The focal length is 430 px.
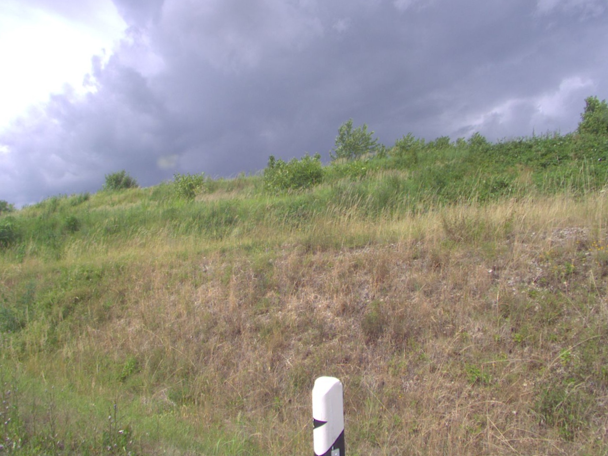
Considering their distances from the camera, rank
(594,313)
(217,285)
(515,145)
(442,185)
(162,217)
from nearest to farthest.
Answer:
1. (594,313)
2. (217,285)
3. (442,185)
4. (162,217)
5. (515,145)

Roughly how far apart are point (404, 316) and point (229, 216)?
11.6m

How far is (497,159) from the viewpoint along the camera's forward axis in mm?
19797

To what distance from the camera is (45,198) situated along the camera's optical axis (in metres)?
36.7

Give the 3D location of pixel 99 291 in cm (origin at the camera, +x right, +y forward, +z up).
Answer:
(-442, 902, -132)

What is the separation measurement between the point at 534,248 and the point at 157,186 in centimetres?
2887

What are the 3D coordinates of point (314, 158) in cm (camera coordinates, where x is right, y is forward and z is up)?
(51, 2278, 343)

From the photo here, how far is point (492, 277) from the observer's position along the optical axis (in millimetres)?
5953

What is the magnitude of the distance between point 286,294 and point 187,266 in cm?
277

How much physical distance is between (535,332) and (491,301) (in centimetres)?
73

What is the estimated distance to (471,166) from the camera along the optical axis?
65.6 feet

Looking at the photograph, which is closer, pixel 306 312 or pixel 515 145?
pixel 306 312

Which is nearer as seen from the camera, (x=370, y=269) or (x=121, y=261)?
(x=370, y=269)

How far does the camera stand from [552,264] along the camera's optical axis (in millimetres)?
5786

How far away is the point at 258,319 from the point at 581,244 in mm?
4533

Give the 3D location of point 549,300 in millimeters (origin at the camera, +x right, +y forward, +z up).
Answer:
(2877, 5303, -823)

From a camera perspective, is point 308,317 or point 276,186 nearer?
point 308,317

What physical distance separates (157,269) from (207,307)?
2317 mm

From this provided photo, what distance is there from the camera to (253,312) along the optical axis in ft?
22.1

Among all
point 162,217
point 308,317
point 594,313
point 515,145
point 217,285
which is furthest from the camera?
point 515,145

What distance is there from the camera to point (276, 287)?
7182mm

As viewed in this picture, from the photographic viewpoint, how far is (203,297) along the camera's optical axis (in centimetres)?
764

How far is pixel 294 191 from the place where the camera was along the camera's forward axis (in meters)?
20.3
